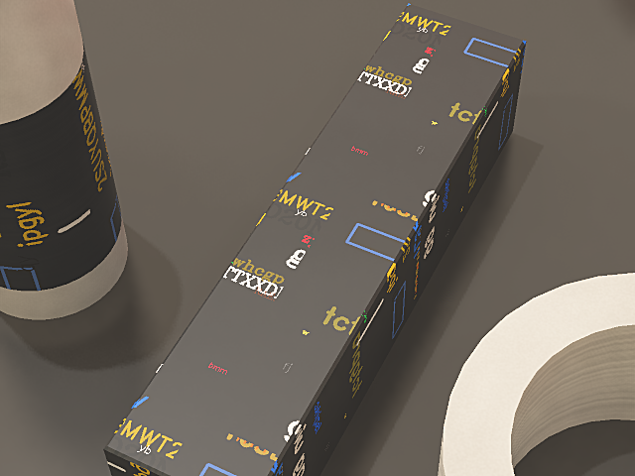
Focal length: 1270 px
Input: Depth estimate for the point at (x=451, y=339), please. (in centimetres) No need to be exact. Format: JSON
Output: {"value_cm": 38}
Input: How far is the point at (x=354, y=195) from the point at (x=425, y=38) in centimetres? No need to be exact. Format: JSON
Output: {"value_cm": 7}
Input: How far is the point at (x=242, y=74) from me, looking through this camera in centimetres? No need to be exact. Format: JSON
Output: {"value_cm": 45}
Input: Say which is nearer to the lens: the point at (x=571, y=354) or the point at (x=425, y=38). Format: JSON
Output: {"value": "point at (x=571, y=354)"}
